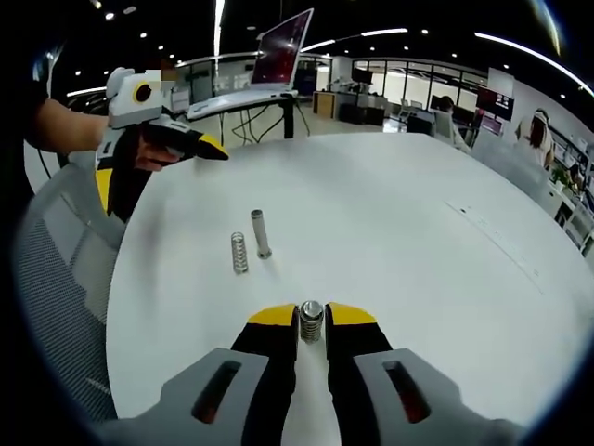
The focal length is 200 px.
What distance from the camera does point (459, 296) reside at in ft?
0.522

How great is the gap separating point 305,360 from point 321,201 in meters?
0.226

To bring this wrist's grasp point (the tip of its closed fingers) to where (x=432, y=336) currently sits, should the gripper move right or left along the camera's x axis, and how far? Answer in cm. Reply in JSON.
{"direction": "right", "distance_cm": 11.5}

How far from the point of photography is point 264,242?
201 mm

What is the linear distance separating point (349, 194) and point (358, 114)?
5.072 metres

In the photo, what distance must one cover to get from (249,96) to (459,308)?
0.582 m

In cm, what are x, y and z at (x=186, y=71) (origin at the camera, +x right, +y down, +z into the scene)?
(-334.9, -415.8, 356.3)

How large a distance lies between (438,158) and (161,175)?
836mm

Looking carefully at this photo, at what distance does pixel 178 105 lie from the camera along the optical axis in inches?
157.55

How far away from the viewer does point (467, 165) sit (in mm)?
528

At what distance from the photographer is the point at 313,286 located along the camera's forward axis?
0.606 ft

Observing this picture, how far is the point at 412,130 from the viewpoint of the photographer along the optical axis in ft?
12.656

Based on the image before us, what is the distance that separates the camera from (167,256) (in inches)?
8.00

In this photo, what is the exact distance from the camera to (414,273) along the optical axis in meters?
0.192

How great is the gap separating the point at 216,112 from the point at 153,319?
1.284ft

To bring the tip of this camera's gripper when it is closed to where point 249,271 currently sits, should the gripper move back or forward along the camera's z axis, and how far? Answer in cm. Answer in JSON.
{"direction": "forward", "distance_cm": 7.1}

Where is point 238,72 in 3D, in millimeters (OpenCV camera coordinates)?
(-1897, -4150, 4175)

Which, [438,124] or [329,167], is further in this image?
[438,124]

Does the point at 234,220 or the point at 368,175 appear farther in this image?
the point at 368,175

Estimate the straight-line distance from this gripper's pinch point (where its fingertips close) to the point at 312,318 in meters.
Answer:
0.012

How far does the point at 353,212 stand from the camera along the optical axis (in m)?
0.281

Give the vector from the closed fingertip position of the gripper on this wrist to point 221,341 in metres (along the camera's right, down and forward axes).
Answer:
(-0.076, 0.043, 0.009)

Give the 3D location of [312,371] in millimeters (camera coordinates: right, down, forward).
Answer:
(5, 118, 119)

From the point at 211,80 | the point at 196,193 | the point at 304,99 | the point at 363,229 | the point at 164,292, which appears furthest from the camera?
the point at 304,99

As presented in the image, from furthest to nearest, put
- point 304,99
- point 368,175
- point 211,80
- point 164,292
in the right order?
point 304,99
point 211,80
point 368,175
point 164,292

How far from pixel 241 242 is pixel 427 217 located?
27.6 cm
